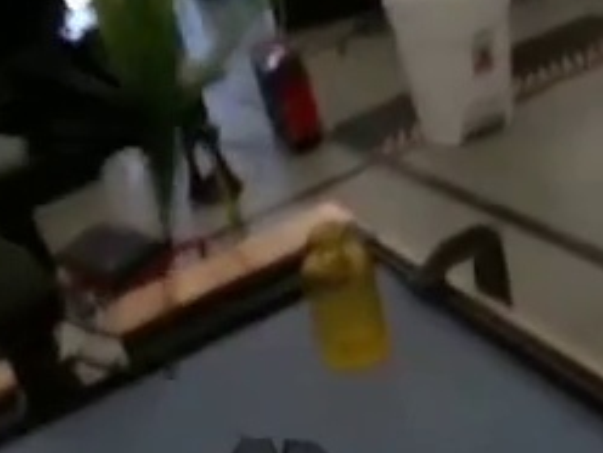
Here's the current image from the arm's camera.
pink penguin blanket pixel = pink penguin blanket not found
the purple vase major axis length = not found
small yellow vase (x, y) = (x=346, y=298)
